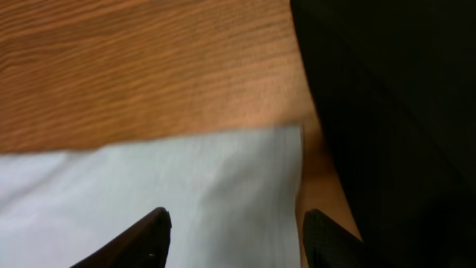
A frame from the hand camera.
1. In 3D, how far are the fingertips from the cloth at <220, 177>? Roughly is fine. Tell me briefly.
roughly 53 mm
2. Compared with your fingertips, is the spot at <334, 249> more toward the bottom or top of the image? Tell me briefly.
The spot at <334, 249> is nearer the bottom of the image than the fingertips.
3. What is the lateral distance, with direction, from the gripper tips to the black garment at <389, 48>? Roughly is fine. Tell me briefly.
From here, 78 mm right.
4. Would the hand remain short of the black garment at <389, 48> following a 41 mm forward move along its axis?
Yes.
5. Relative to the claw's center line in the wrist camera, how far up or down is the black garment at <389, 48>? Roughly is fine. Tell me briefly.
Just 59 mm up.
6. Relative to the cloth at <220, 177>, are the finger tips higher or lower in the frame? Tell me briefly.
In the frame, the finger tips appear lower than the cloth at <220, 177>.
